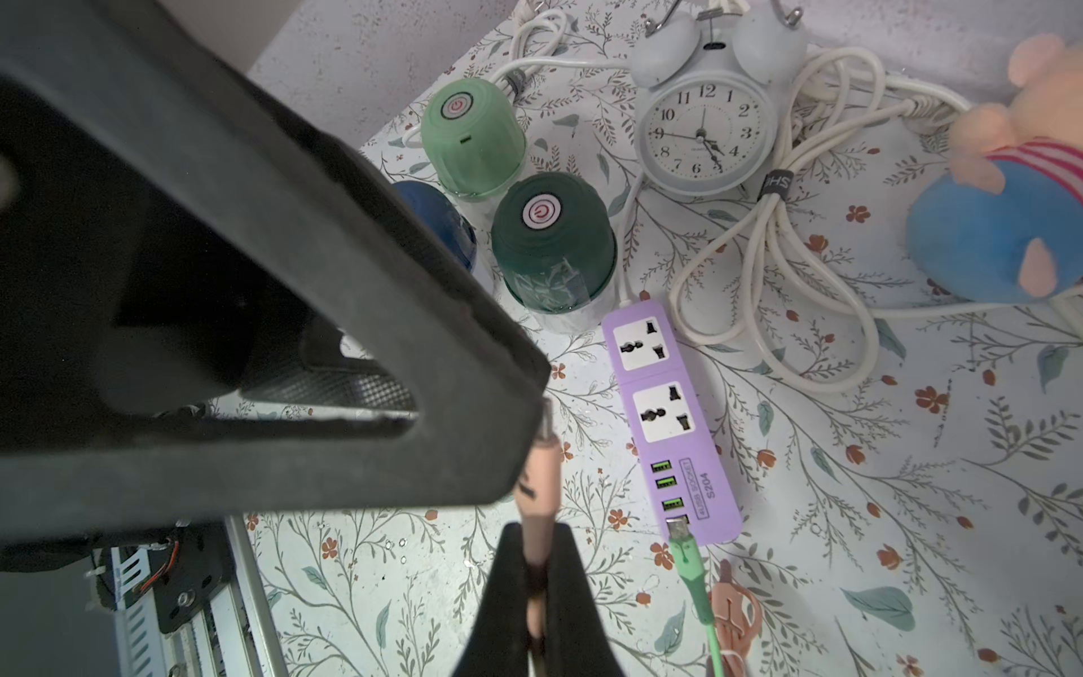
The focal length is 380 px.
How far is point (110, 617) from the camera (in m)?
0.353
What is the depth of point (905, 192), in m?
0.304
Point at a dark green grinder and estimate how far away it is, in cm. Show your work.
Location: (550, 246)
Opposite edges: (501, 275), (614, 233)
Size in the image = sqrt((614 - 501)^2 + (275 - 233)^2) = 121 px
True size: about 8.1 cm
Depth = focal length * true size / size in the image = 380 * 8.1 / 121 = 25.4 cm
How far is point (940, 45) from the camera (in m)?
0.339
